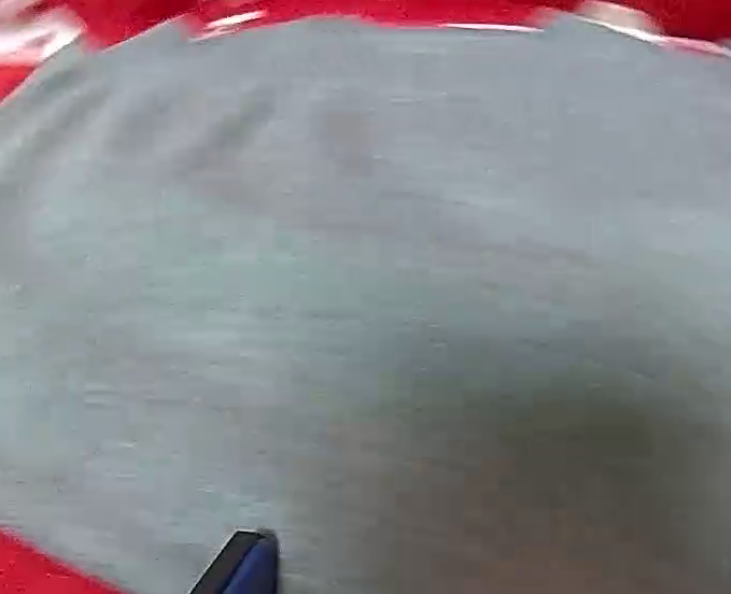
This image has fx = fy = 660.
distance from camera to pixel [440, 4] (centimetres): 35
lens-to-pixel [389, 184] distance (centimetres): 18
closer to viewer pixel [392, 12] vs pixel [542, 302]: pixel [542, 302]
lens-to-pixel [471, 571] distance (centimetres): 11
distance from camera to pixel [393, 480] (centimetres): 12
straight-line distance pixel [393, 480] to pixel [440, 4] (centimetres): 31
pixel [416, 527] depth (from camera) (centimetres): 11
